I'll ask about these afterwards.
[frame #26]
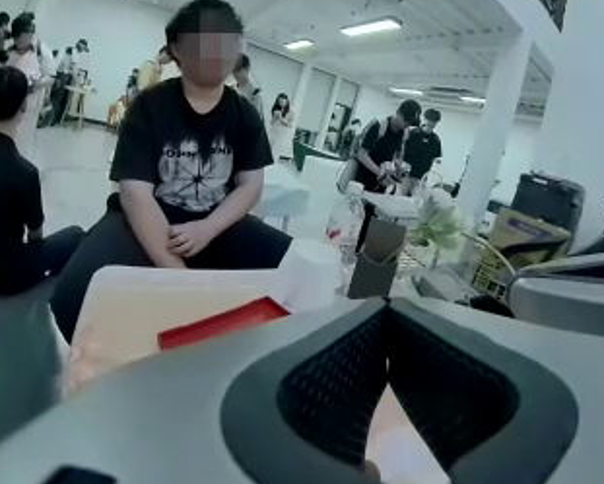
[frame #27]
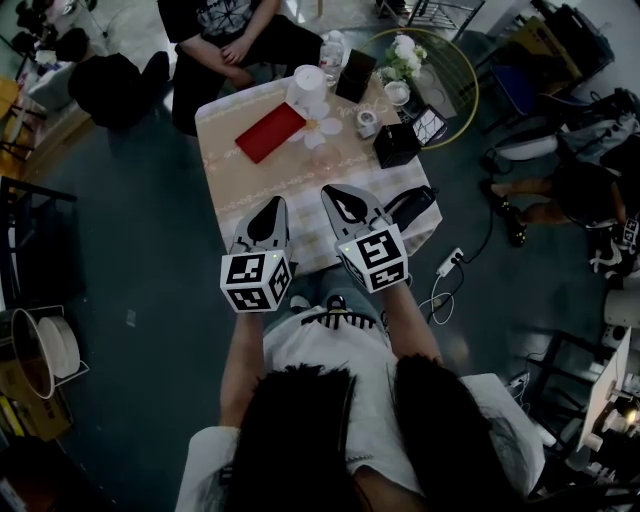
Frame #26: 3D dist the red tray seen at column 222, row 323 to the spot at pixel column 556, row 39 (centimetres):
399.2
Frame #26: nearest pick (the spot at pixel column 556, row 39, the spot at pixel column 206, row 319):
spot at pixel column 206, row 319
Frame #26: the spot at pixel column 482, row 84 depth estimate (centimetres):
355.6
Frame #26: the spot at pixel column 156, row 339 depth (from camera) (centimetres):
41.4
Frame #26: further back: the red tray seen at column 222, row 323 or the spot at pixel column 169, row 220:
spot at pixel column 169, row 220
